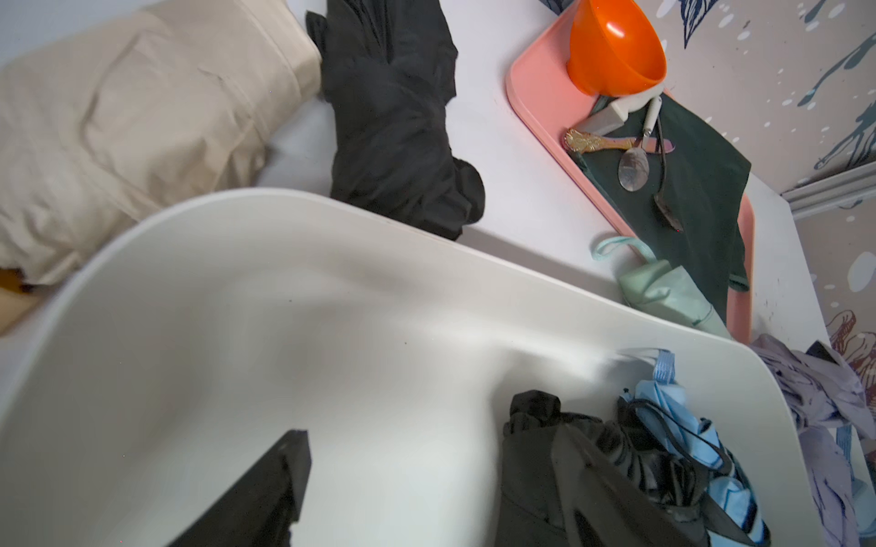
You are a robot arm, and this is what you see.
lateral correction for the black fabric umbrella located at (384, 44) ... Left.
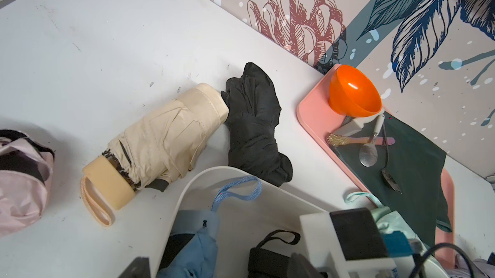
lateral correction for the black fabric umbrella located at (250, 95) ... Right.
